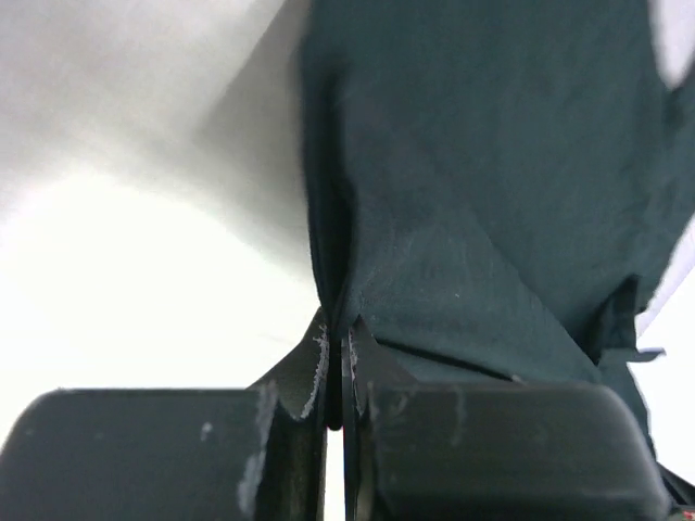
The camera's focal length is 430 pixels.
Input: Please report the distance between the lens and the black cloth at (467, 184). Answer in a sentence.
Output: In this image, the depth of the black cloth at (467, 184) is roughly 300 millimeters.
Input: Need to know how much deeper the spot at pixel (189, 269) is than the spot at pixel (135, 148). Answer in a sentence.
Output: The spot at pixel (189, 269) is more remote from the camera than the spot at pixel (135, 148) by 38 millimeters.
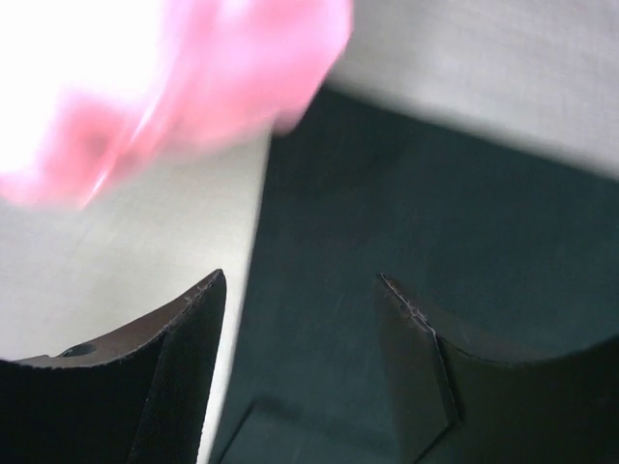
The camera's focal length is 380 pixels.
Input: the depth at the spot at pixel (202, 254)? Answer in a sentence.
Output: The spot at pixel (202, 254) lies at roughly 219 millimeters from the camera.
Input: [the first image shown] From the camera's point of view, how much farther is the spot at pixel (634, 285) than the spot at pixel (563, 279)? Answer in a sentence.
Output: The spot at pixel (634, 285) is more remote from the camera than the spot at pixel (563, 279) by 85 millimeters.
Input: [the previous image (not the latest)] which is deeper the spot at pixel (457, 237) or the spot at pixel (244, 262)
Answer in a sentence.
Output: Looking at the spot at pixel (457, 237) and the spot at pixel (244, 262), the one further back is the spot at pixel (457, 237).
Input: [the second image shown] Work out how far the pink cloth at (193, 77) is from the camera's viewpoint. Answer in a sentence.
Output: The pink cloth at (193, 77) sits 107 millimeters from the camera.
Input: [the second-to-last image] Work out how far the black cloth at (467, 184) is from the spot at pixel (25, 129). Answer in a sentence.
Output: In the real scene, the black cloth at (467, 184) and the spot at pixel (25, 129) are separated by 249 millimeters, point to point.
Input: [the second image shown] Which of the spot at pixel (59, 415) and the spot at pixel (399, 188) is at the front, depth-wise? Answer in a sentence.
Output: Looking at the spot at pixel (59, 415) and the spot at pixel (399, 188), the camera sits closer to the spot at pixel (59, 415).
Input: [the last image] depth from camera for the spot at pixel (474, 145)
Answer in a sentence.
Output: The distance between the camera and the spot at pixel (474, 145) comes out to 199 millimeters.
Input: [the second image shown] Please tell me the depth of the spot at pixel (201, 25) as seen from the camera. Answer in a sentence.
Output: The camera is separated from the spot at pixel (201, 25) by 101 millimeters.
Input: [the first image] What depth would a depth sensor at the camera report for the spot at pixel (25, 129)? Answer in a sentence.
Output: The distance between the camera and the spot at pixel (25, 129) comes out to 155 millimeters.
